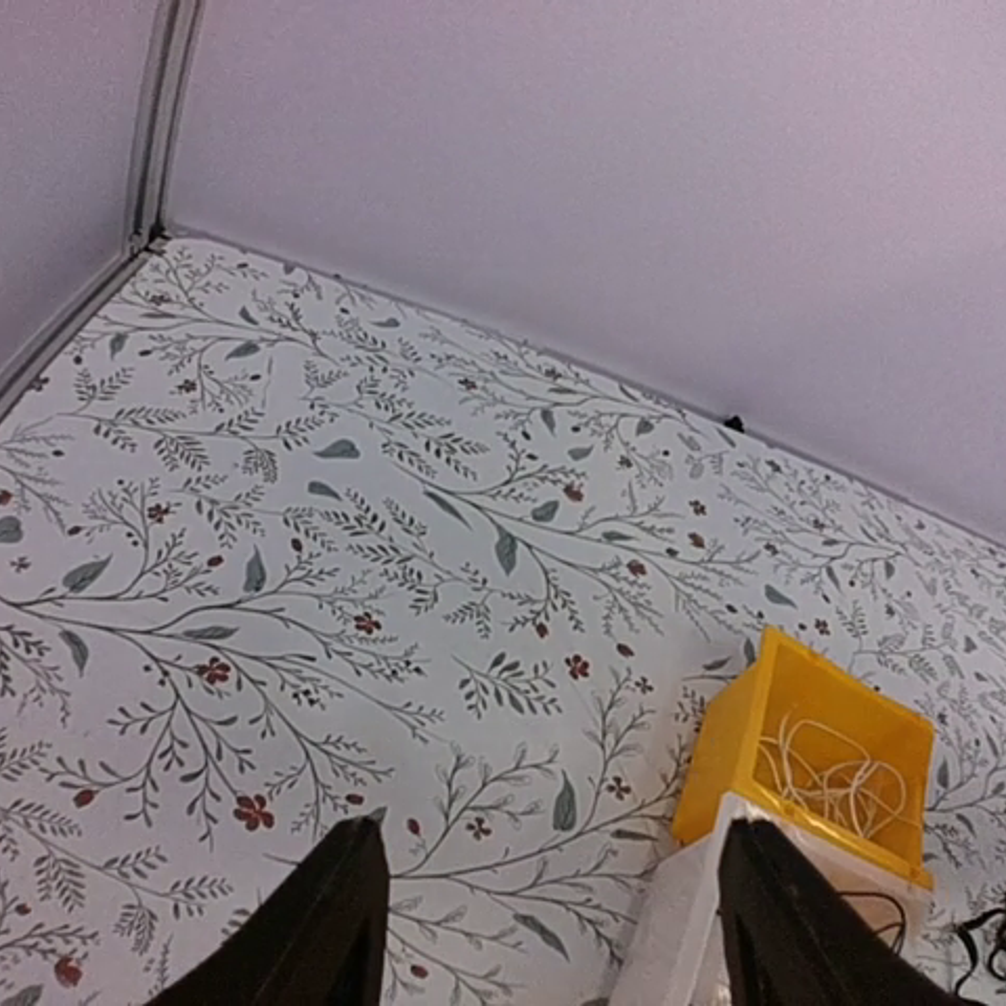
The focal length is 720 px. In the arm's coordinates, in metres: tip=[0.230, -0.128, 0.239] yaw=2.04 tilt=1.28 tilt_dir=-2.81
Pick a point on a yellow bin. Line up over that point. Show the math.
Yellow bin: at (791, 682)
Spot straight below the gripper: (317, 980)
Offset right in the picture ≈ 0.234 m
Offset up in the picture ≈ 0.178 m
Picture right, in the arm's axes = (cos(yaw), sin(yaw)) = (cos(2.04), sin(2.04)) = (-0.452, 0.892)
Picture up, in the arm's axes = (-sin(yaw), cos(yaw)) = (-0.892, -0.452)
Move = offset right * picture right + offset up * picture up = 0.234 * (-0.452, 0.892) + 0.178 * (-0.892, -0.452) = (-0.265, 0.128) m
Target = tip + move = (0.230, -0.128) + (-0.265, 0.128) = (-0.035, 0.000) m
Length of the move = sqrt((-0.265)^2 + 0.128^2) = 0.294 m
Lined up to begin with (within 0.02 m)? 0.294 >= 0.02, so no
